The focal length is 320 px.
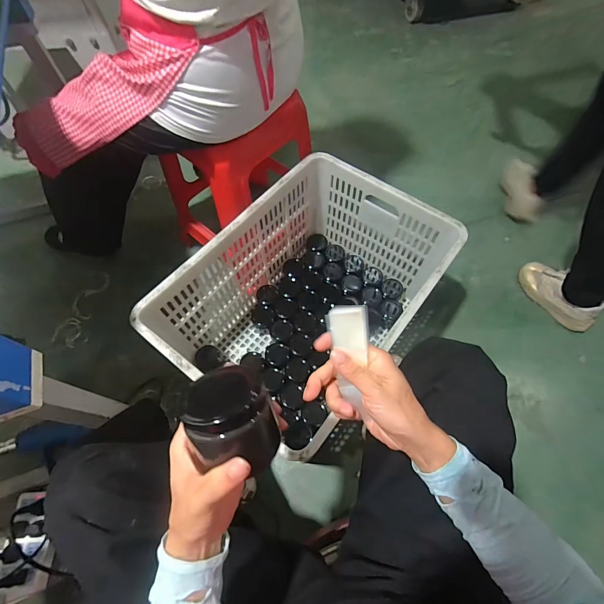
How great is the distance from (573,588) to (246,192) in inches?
30.06

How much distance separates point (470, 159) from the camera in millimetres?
1228

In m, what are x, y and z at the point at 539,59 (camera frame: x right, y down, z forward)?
(1.079, -1.097, 1.442)

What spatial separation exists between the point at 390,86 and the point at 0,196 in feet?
5.098

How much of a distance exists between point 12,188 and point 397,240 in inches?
46.56

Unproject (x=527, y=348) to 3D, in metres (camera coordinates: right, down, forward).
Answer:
(0.651, 0.136, 0.905)

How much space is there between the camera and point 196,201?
1.101 m

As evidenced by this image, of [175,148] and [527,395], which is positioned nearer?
[175,148]

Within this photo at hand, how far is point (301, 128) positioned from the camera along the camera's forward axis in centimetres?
76.6

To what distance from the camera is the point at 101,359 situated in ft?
3.105

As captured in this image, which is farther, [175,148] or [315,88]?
[315,88]

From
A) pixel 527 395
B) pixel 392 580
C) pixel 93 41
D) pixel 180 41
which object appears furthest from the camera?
pixel 93 41

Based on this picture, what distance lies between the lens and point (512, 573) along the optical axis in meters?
0.277

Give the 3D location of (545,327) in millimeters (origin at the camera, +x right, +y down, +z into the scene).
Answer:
(721, 76, 927)

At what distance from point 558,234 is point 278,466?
1.106 m

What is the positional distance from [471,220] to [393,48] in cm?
100.7

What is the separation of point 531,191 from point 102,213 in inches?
53.73

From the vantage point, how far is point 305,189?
837mm

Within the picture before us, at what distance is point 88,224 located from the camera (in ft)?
3.337

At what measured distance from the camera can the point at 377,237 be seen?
882 mm

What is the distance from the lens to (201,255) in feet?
2.155

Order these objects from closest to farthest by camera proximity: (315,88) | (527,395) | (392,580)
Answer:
(392,580)
(527,395)
(315,88)

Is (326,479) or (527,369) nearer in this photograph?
(326,479)
